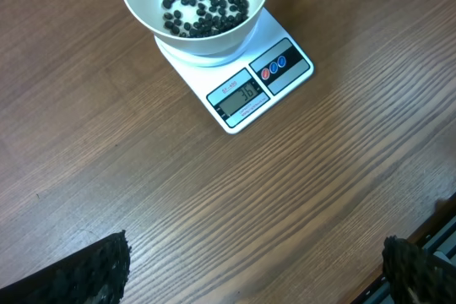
| lateral gap from the jaws to the white bowl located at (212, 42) | Left: 54 mm. |
| the scale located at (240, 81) distance along gripper axis | 297 mm. |
| the scale L-R distance from jaws | Left: 30 mm. |
